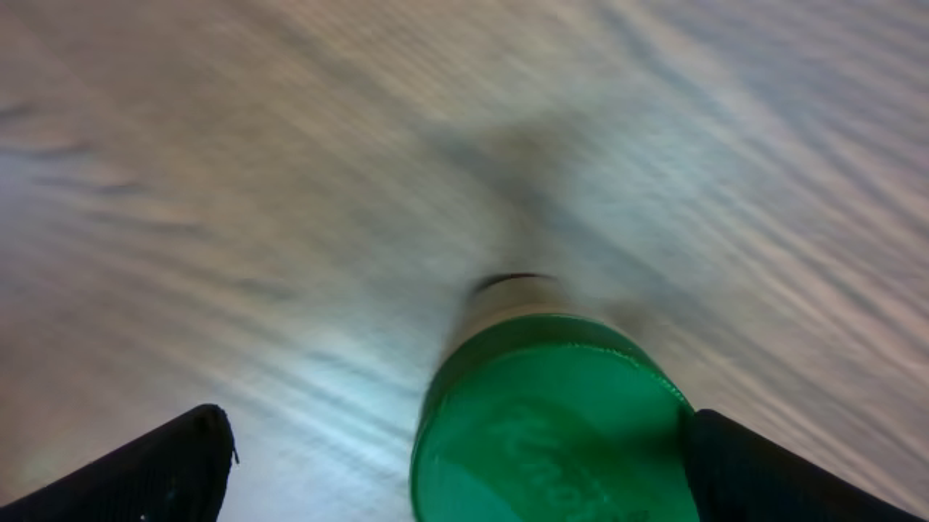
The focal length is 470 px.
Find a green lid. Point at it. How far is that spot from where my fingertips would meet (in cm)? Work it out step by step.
Where the fingertips would meet: at (459, 431), depth ≈ 9.5 cm
Green lid: at (556, 408), depth ≈ 9.3 cm
Ahead = object depth - fingertip depth = 9.3 - 9.5 = -0.2 cm
Right of the fingertips ≈ 1.9 cm
Down from the fingertips ≈ -0.5 cm
Total distance = sqrt(ahead^2 + right^2 + down^2) = sqrt((-0.2)^2 + 1.9^2 + (-0.5)^2) = 2.0 cm
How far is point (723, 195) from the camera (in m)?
0.168
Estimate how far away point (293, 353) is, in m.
0.203
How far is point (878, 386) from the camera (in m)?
0.169
